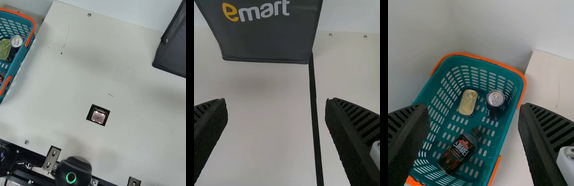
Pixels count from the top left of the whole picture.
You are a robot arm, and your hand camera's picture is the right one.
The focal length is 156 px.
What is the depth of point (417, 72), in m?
0.530
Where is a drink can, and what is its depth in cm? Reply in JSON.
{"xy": [495, 98], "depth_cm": 47.0}
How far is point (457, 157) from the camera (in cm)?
47.8
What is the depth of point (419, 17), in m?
0.455
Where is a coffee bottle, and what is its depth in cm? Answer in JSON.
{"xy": [460, 152], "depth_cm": 48.3}
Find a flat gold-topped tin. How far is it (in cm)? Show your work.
Location: (468, 103)
Edges: (463, 114), (472, 89)
Span in the image = sqrt((472 - 463)**2 + (114 - 89)**2) = 27 px
Actual span ~ 10.2 cm
Distance from the camera = focal length * actual span / span in the image = 156 * 10.2 / 27 = 58.9 cm
